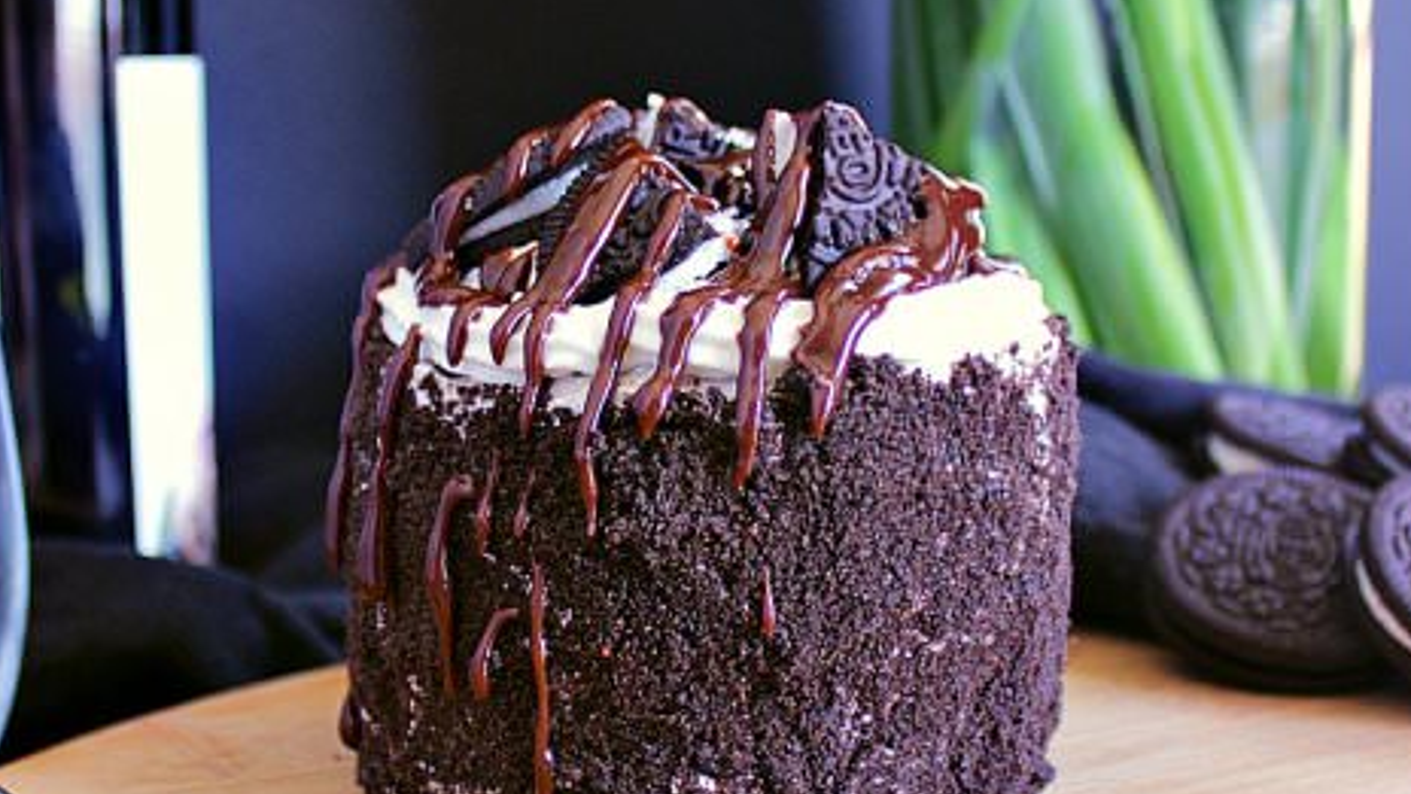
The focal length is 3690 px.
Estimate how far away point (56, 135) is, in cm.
71.2
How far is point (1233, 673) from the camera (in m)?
0.65
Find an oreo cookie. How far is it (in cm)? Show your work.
Location: (1263, 579)
Edge pixels: (1202, 482), (1330, 689)
Size in the image = sqrt((1330 - 1202)^2 + (689 - 482)^2) = 243 px
Real size ≈ 4.3 cm
Depth = focal length * real size / size in the image = 3690 * 4.3 / 243 = 65.3 cm
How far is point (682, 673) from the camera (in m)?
0.55
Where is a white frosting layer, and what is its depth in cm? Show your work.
Location: (716, 345)
Edge pixels: (393, 339), (1044, 320)
Size in the image = sqrt((1044 - 393)^2 + (339 - 320)^2) = 651 px
Real size ≈ 9.7 cm
Depth = focal length * real size / size in the image = 3690 * 9.7 / 651 = 55.0 cm
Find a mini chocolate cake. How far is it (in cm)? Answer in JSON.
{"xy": [707, 506], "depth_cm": 54.3}
